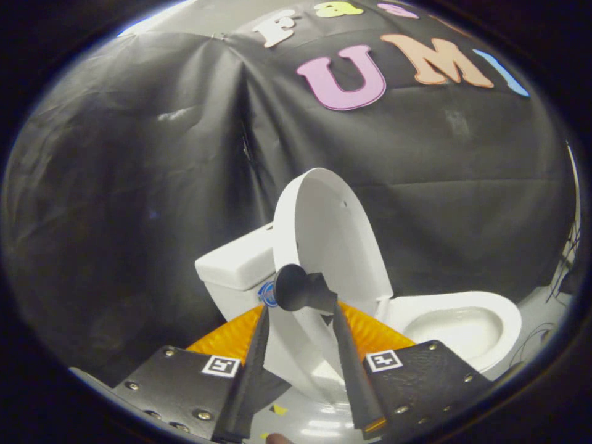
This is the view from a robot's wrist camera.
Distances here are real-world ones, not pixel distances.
From the spot at (139, 290) to the spot at (446, 195) it is 37.8 in.
Comparing how far the spot at (139, 290) and the spot at (388, 128) are from the camera, the farther is the spot at (388, 128).
For the spot at (398, 247) versus the spot at (446, 195), closer to the camera is the spot at (446, 195).
From the viewpoint of this photo, the spot at (420, 263) is 24.3 in away.
The spot at (388, 128) and the spot at (398, 247) sit about 18.6 in from each other.
Between the spot at (319, 103) and the spot at (420, 263), the distance is 30.0 in.
The spot at (319, 103) appears at a camera distance of 24.7 in.
